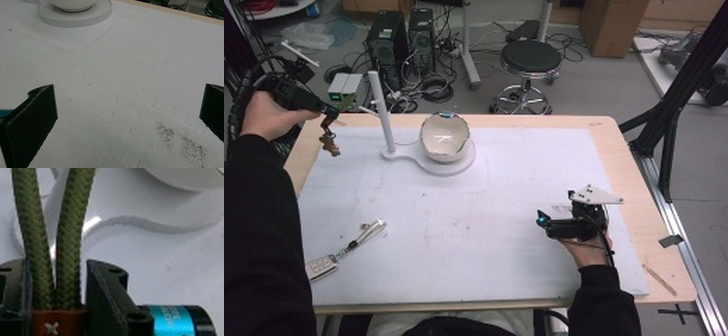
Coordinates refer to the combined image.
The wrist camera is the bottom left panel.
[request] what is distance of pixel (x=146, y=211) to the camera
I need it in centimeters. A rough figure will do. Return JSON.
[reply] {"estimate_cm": 34}
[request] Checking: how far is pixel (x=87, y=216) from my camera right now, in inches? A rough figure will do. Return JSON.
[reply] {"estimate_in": 12}
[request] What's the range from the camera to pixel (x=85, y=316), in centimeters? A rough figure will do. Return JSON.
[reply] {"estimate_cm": 9}
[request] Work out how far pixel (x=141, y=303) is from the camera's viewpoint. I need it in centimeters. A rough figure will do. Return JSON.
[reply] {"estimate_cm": 32}
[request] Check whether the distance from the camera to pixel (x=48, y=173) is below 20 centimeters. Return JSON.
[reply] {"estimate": false}
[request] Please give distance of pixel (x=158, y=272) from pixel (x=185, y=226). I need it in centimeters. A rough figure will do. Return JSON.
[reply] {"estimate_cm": 5}
